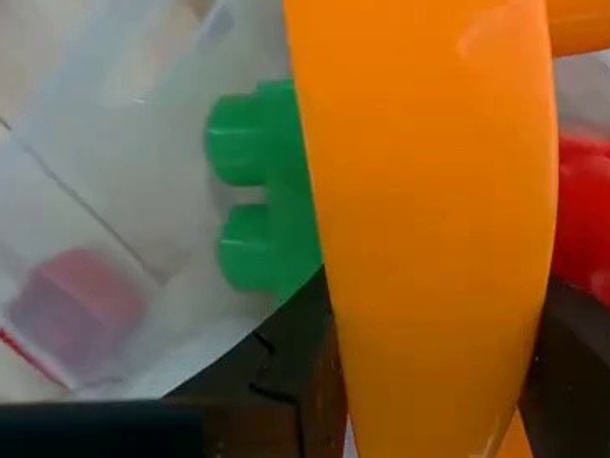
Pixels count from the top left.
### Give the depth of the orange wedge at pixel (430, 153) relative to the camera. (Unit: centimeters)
8

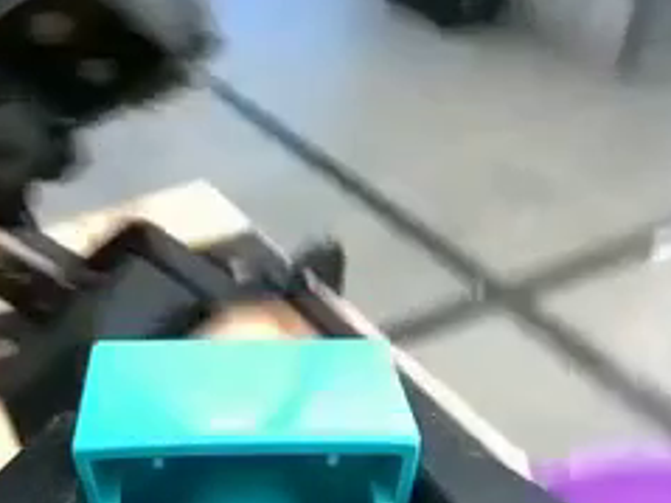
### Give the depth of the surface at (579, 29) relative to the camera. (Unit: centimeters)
411

